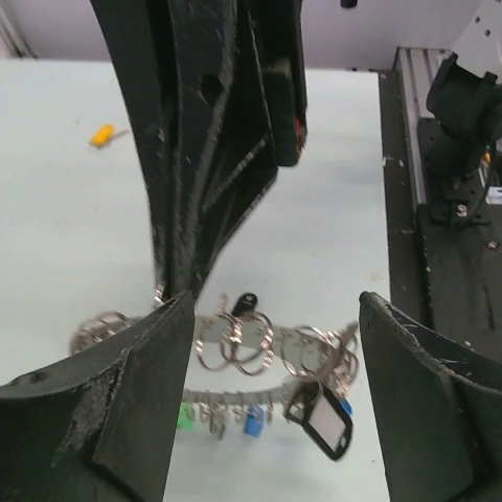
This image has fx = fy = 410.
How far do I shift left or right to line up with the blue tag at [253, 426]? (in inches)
Roughly 0.8 in left for the blue tag at [253, 426].
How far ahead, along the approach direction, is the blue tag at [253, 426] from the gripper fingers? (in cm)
Estimated 2.9 cm.
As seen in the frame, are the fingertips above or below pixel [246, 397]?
The fingertips appear above pixel [246, 397] in the frame.
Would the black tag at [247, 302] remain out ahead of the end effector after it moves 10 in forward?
no
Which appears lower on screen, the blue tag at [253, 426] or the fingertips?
In the photo, the blue tag at [253, 426] appears lower than the fingertips.
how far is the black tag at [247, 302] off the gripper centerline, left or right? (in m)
Estimate: 0.032 m left.
